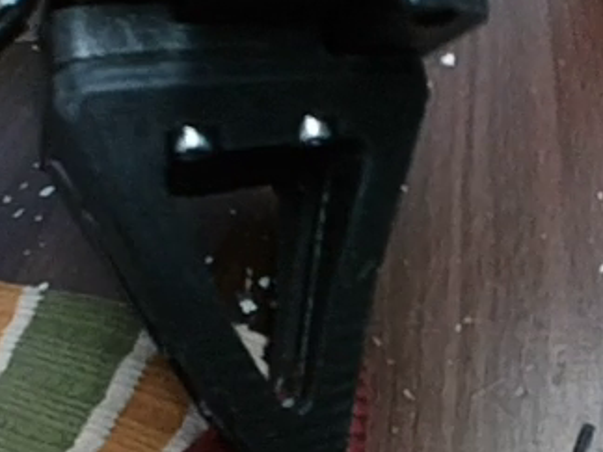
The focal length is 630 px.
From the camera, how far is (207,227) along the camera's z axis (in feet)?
0.576

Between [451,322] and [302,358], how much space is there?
5.2cm

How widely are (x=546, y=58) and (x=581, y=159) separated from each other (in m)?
0.054

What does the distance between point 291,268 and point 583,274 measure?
3.28 inches

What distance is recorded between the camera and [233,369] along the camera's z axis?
9.7cm

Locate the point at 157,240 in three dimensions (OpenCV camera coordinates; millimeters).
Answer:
(-21, 2, 89)

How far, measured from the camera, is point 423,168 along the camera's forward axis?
0.180 m

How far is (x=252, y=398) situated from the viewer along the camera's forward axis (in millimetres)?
100

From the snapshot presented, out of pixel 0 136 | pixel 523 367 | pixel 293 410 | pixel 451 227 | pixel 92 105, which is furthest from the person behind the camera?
pixel 0 136

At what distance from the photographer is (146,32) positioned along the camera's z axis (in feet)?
0.282

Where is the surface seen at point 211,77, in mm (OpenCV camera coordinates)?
(-14, -22, 90)

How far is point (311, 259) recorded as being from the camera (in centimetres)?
10.8

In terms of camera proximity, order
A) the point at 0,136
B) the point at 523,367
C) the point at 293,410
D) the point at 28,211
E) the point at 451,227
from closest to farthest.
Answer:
the point at 293,410 < the point at 523,367 < the point at 451,227 < the point at 28,211 < the point at 0,136

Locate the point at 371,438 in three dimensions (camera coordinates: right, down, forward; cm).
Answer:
(1.4, 4.6, 12.9)

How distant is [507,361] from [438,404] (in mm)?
19

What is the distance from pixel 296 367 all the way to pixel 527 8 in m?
0.194

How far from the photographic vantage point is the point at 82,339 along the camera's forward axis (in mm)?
155

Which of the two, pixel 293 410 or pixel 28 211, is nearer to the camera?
pixel 293 410

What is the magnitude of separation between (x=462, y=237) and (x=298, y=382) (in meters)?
0.073

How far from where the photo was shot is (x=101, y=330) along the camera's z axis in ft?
0.512

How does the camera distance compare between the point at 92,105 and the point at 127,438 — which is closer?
the point at 92,105

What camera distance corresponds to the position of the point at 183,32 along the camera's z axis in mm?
88

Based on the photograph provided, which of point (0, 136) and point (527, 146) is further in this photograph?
point (0, 136)
